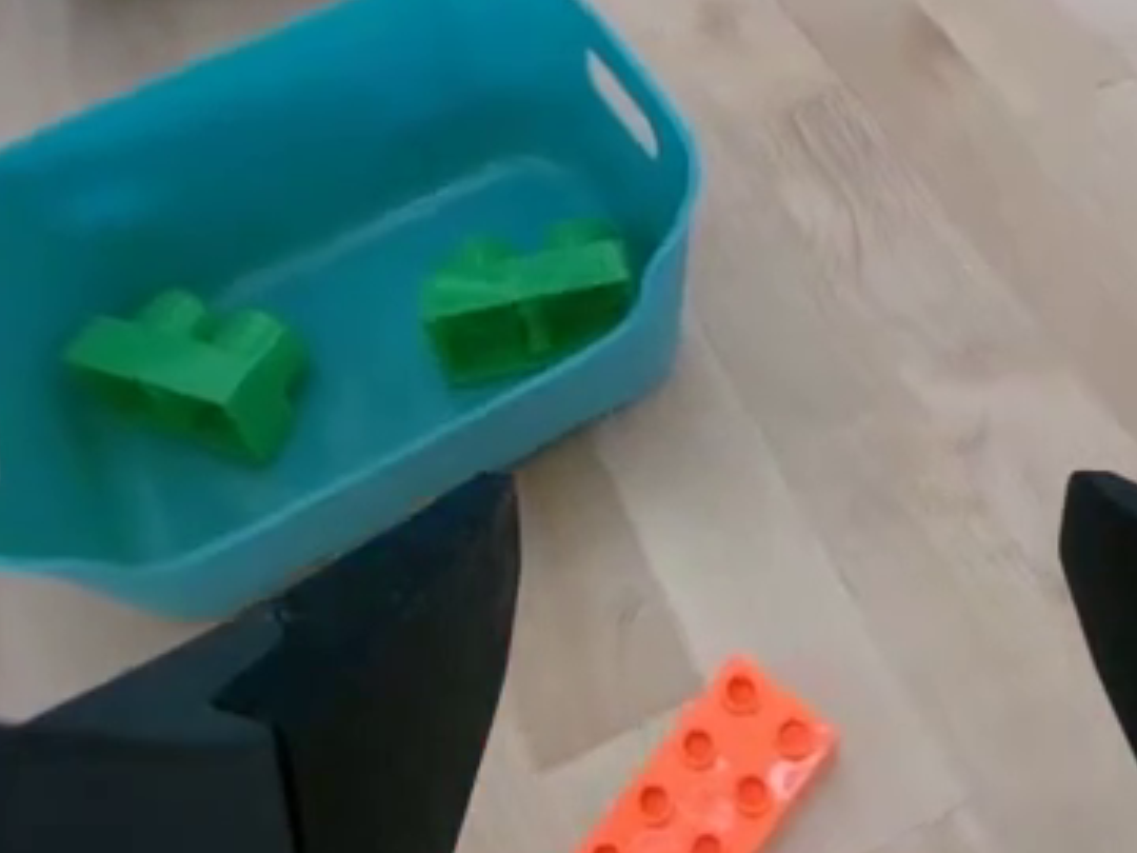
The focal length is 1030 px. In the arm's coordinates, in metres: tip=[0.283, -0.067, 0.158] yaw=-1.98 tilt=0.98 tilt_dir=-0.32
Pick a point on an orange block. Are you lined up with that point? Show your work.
Orange block: at (705, 781)
Where the gripper would land if lowered vertically: (827, 821)
Offset right in the picture ≈ -0.027 m
Offset up in the picture ≈ 0.005 m
Picture right, in the arm's axes = (cos(yaw), sin(yaw)) = (cos(-1.98), sin(-1.98)) = (-0.398, -0.917)
Picture up, in the arm's axes = (-sin(yaw), cos(yaw)) = (0.917, -0.398)
Move = offset right * picture right + offset up * picture up = -0.027 * (-0.398, -0.917) + 0.005 * (0.917, -0.398) = (0.015, 0.023) m
Target = tip + move = (0.283, -0.067) + (0.015, 0.023) = (0.298, -0.044) m
Distance to move = sqrt(0.015^2 + 0.023^2) = 0.027 m
Lined up (within 0.02 m)? 0.027 >= 0.02, so no
